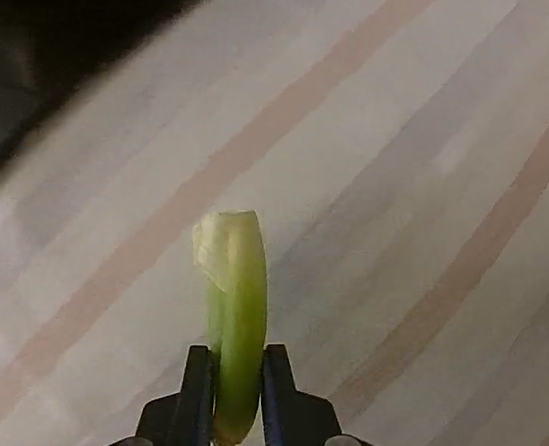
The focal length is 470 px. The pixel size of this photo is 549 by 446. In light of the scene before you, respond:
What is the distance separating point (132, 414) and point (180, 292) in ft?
0.18

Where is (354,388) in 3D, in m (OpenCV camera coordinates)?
(0.034, 0.068, 0.182)

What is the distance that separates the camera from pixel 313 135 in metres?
0.20

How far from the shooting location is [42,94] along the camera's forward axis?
19.6cm

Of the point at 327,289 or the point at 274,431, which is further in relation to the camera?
the point at 327,289

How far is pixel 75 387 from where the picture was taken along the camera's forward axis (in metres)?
0.17

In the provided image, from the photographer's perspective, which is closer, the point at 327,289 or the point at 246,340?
the point at 246,340

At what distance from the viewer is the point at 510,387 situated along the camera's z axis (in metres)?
0.19

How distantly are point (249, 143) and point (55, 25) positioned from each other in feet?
0.40

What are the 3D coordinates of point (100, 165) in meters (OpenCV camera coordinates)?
(-0.075, -0.025, 0.192)

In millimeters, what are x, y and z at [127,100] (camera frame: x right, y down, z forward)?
(-66, -56, 199)

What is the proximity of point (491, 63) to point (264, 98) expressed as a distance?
0.12 meters

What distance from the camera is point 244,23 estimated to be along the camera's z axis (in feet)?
0.69

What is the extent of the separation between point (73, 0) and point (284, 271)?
0.17 metres

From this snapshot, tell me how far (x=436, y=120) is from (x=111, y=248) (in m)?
0.16

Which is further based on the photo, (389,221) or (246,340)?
(389,221)

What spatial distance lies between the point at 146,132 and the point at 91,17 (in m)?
0.07

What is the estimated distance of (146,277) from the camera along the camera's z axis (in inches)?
7.28

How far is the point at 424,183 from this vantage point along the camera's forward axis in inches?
7.93

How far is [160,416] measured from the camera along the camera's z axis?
9.3cm

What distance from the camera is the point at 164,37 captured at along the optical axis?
0.21 meters
